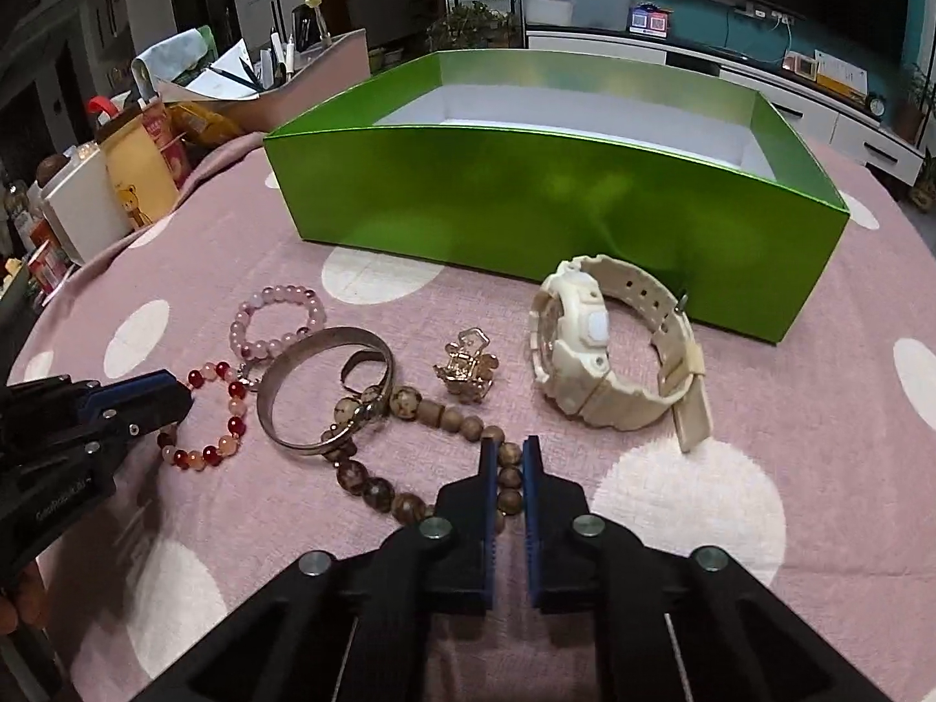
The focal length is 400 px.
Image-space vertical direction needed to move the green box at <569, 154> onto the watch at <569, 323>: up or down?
Down
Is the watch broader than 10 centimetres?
Nope
